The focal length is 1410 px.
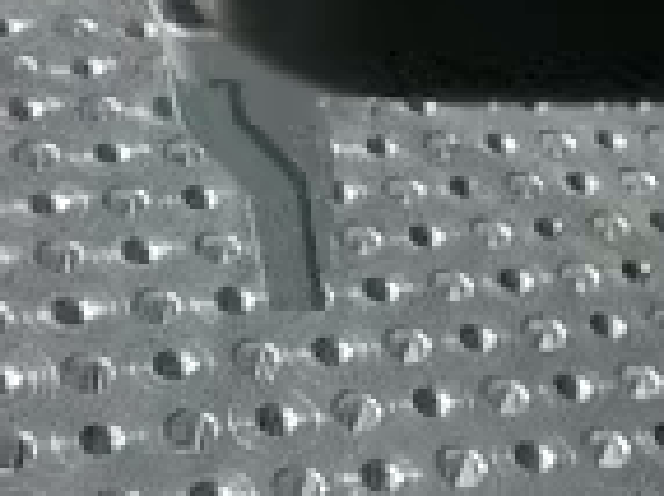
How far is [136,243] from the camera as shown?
0.263 m

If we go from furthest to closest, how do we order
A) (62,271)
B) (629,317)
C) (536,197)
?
(536,197), (629,317), (62,271)

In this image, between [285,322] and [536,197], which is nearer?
[285,322]

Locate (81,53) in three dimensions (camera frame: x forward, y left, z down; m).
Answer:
(0.302, 0.052, -0.041)

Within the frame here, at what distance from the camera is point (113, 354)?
24.0 cm

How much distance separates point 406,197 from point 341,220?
0.060ft

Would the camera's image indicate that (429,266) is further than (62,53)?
No

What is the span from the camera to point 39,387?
232mm

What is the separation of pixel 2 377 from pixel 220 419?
0.035 metres

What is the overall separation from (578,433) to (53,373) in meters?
0.090

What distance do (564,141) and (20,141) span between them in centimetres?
11.8

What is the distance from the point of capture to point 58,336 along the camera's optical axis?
0.241 meters

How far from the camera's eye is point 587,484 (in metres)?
0.239

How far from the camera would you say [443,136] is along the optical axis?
30.6 cm

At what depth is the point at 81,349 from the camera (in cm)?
24.0

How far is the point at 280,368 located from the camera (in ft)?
0.805

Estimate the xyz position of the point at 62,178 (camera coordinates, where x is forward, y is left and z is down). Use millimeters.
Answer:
(271, 50, -13)

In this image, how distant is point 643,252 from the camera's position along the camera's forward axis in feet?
0.947

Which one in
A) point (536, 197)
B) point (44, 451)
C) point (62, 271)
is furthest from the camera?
point (536, 197)

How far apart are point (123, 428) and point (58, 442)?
0.034 ft

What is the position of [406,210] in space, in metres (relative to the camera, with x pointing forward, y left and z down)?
(0.284, -0.015, -0.007)

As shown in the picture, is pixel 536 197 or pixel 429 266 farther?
pixel 536 197
